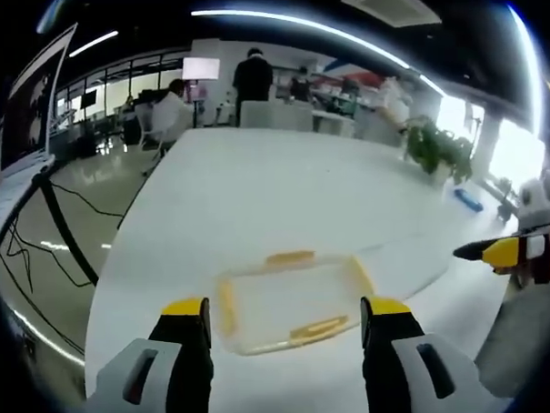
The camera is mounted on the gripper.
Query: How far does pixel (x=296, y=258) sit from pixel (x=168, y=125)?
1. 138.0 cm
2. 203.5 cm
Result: 2. 203.5 cm
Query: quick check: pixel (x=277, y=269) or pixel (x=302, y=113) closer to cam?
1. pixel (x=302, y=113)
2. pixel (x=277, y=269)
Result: 2. pixel (x=277, y=269)
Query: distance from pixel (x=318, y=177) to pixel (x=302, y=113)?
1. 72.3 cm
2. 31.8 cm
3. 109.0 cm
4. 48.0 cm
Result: 1. 72.3 cm
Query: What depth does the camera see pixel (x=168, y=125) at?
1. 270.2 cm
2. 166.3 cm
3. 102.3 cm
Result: 2. 166.3 cm
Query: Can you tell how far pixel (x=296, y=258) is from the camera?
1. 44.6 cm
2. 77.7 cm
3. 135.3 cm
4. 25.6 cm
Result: 4. 25.6 cm
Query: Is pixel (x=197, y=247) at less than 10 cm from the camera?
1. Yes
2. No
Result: 2. No
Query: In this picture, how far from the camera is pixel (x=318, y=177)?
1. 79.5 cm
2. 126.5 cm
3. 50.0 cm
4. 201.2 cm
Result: 3. 50.0 cm
